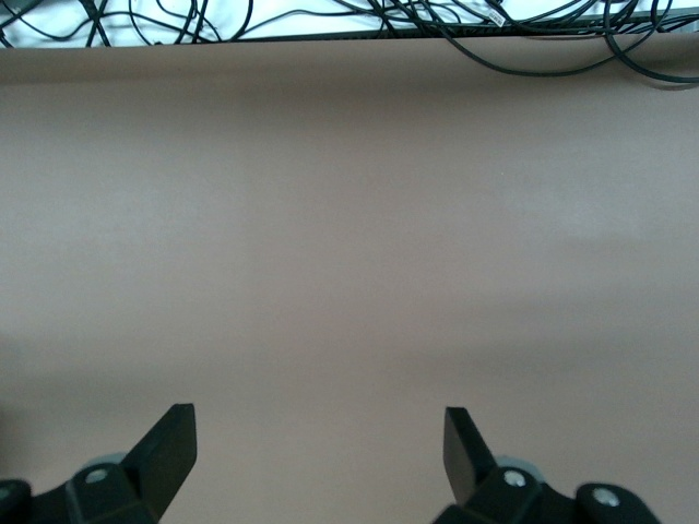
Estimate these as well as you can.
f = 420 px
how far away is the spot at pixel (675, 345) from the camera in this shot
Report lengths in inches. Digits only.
23.4
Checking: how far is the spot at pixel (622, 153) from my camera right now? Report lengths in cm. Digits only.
58.3
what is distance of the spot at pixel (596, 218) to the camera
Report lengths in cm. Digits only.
58.5
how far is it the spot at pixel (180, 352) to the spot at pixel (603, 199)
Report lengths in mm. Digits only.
621
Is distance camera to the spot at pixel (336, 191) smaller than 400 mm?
No
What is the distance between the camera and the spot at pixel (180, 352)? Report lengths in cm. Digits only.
57.6
